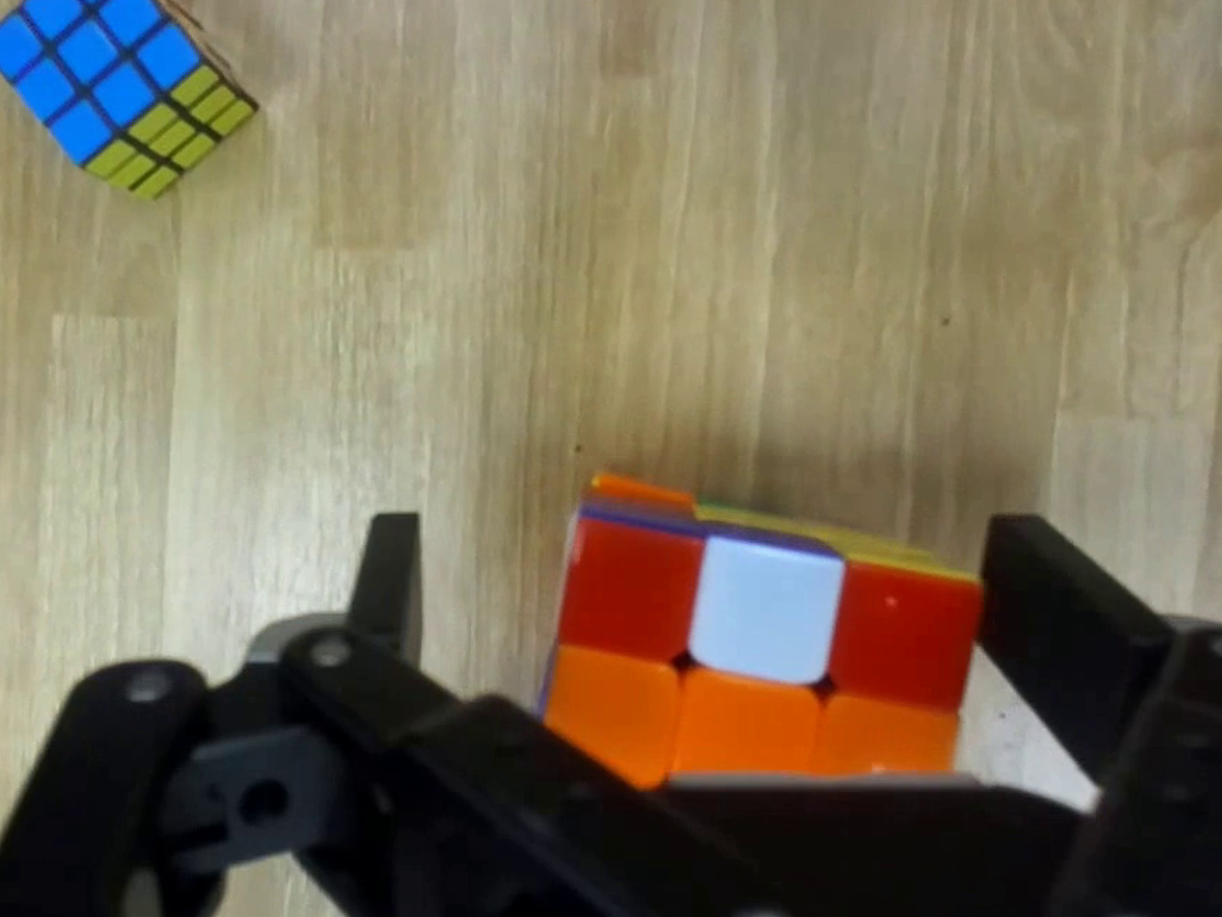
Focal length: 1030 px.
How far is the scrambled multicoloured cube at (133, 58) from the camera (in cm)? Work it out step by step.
Actual size ≈ 2.9 cm
Edges: (51, 131), (185, 14)
Size in the image = √((185 − 51)² + (131 − 14)²) = 178 px
Depth = focal length × actual size / size in the image = 1030 × 2.9 / 178 = 16.8 cm
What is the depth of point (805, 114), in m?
0.184
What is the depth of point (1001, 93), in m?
0.181
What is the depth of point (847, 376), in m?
0.185
